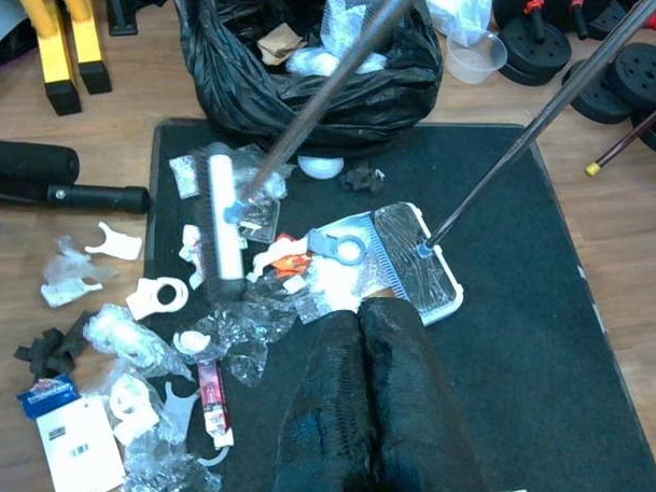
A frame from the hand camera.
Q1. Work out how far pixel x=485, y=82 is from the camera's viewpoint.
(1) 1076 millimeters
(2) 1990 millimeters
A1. 1

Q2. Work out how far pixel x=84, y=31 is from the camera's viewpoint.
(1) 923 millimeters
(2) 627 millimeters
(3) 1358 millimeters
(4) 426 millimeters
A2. 1

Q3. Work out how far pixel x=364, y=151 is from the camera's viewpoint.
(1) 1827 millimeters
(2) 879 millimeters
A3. 2

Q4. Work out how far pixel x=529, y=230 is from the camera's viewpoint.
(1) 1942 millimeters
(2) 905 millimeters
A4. 2

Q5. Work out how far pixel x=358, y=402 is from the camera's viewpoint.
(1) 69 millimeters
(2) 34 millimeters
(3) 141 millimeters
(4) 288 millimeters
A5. 1

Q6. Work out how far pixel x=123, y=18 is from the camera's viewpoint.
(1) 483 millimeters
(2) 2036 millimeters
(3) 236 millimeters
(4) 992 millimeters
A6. 4

